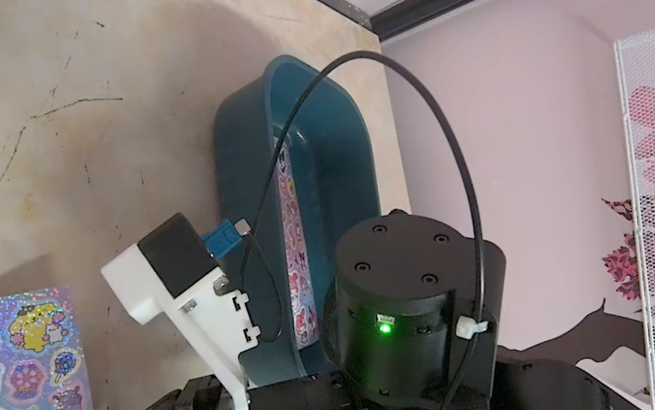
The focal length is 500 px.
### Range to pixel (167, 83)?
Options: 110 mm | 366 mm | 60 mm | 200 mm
366 mm

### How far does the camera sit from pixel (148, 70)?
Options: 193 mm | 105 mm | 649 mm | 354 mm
354 mm

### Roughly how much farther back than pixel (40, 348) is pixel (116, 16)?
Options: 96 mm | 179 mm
96 mm

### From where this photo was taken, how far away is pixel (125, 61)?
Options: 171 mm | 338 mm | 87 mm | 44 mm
338 mm

